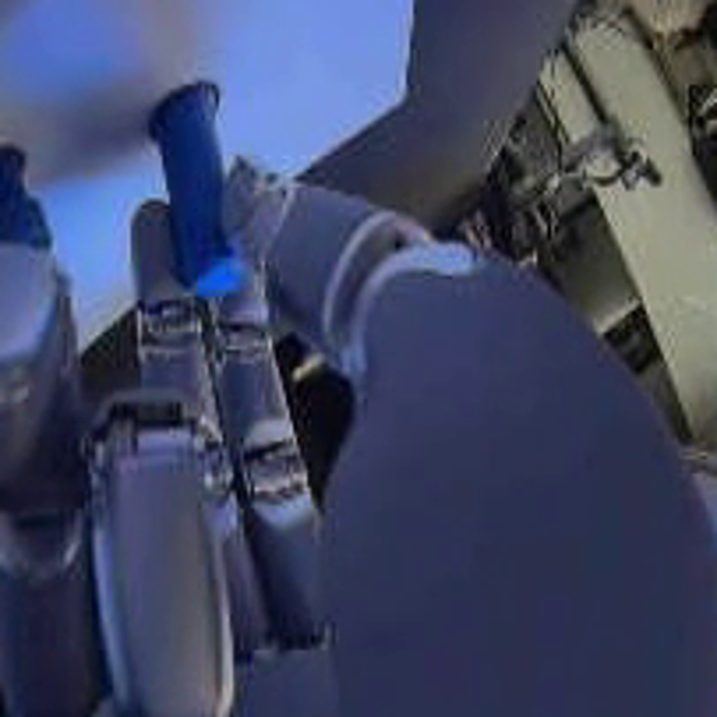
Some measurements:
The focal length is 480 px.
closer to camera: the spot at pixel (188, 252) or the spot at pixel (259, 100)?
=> The spot at pixel (188, 252)
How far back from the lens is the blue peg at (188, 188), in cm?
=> 10.7 centimeters
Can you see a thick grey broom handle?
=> No
